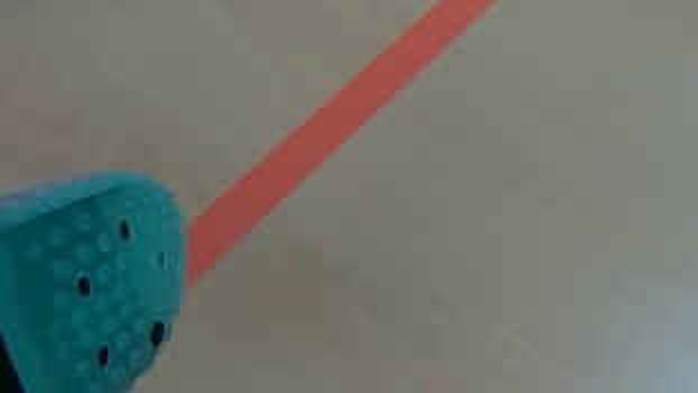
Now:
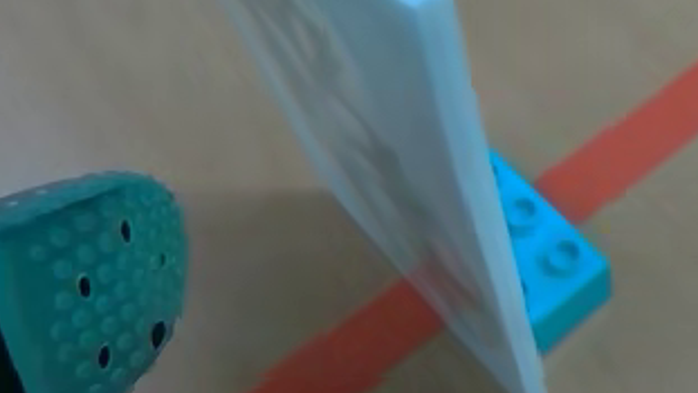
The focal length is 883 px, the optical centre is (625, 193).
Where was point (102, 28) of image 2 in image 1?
out of view
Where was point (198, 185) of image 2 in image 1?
[65, 146]
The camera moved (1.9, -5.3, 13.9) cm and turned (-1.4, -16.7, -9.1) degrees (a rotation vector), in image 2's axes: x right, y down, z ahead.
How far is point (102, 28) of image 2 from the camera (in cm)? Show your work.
Same point in image 1: out of view, so can't triangulate
Depth by eye: about 30.3 cm
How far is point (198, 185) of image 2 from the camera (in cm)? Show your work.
Same point in image 1: (65, 146)
Lens distortion: too large to triangulate
Depth by eye: about 26.7 cm
